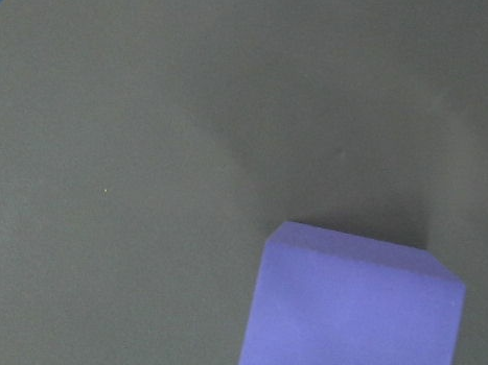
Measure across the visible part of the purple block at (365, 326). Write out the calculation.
Actual span ≈ 5.8 cm
Edges: (253, 303), (455, 345)
Span in pixels = sqrt((455 - 253)^2 + (345 - 303)^2) = 206 px
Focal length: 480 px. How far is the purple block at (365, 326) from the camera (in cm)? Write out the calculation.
Depth = focal length * actual span / span in pixels = 480 * 5.8 / 206 = 13.5 cm
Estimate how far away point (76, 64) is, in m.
0.209
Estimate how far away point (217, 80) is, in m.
0.207
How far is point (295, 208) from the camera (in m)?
0.204
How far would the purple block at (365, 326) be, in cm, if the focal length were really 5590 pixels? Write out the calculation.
Depth = focal length * actual span / span in pixels = 5590 * 5.8 / 206 = 157.4 cm
